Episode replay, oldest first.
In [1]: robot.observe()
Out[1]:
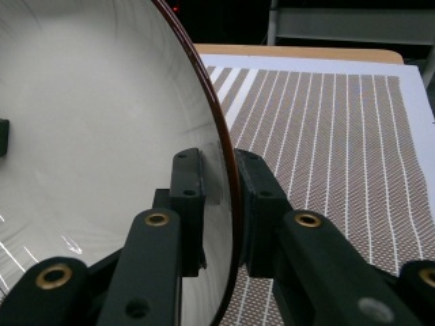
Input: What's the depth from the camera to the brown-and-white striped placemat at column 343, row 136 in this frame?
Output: 10.4 inches
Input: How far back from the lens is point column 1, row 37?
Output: 5.1 inches
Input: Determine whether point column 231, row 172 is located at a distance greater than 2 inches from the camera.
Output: Yes
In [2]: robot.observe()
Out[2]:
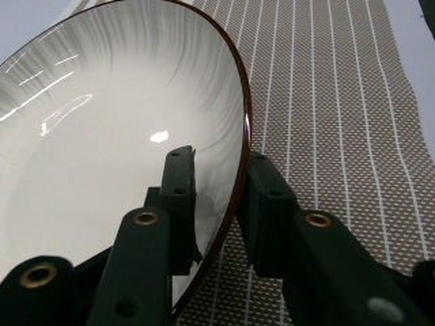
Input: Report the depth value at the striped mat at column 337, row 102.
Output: 6.8 inches
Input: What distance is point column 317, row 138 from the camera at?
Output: 6.3 inches
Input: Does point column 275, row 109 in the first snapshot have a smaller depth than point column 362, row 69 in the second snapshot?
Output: No
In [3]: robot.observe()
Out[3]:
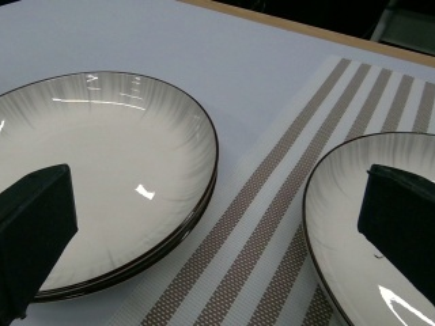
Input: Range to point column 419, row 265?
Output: 3.1 inches
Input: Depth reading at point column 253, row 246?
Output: 7.2 inches
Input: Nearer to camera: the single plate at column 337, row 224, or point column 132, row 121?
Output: The single plate at column 337, row 224
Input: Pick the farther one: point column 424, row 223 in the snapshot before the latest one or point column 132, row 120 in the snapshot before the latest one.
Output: Point column 132, row 120 in the snapshot before the latest one
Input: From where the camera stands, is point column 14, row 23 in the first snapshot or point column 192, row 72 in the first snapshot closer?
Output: Point column 192, row 72 in the first snapshot
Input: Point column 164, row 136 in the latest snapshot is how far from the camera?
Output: 8.7 inches
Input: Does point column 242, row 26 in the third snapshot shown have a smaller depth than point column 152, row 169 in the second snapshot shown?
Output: No
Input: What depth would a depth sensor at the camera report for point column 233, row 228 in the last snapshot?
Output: 7.6 inches
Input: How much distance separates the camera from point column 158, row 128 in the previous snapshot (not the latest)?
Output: 5.6 inches
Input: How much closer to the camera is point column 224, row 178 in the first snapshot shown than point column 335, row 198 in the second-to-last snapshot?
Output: 1.8 inches
